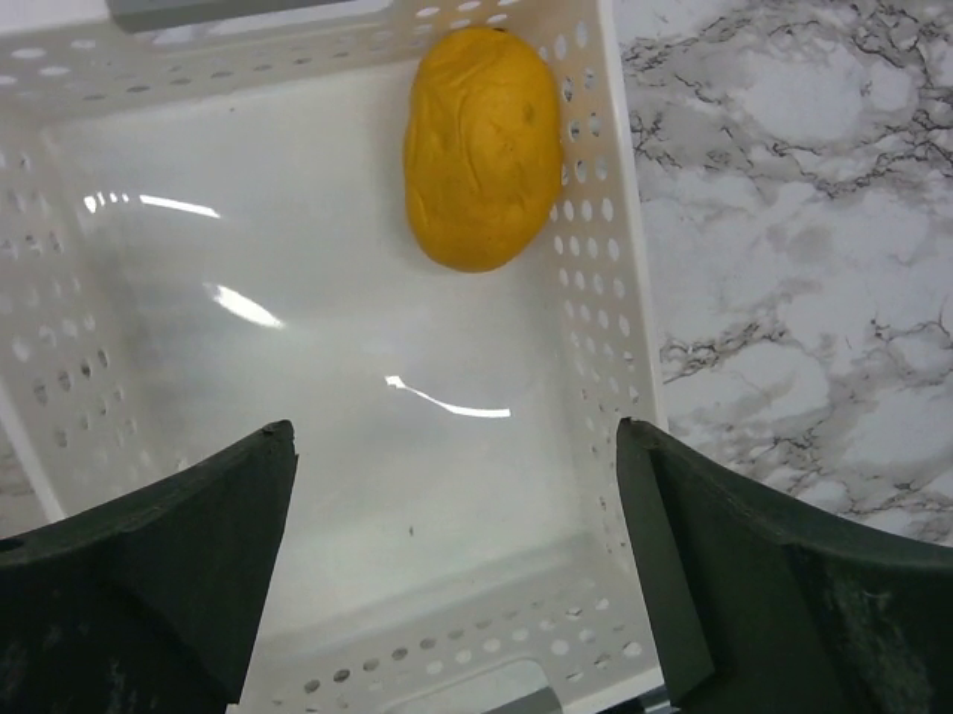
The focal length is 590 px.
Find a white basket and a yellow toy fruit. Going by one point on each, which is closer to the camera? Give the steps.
White basket: pixel (197, 171), depth ≈ 23.7 cm
Yellow toy fruit: pixel (481, 145), depth ≈ 20.4 cm
Comparison: 20.4 < 23.7
Answer: yellow toy fruit
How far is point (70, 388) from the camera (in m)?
0.201
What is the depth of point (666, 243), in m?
0.301
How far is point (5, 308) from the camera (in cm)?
17.7
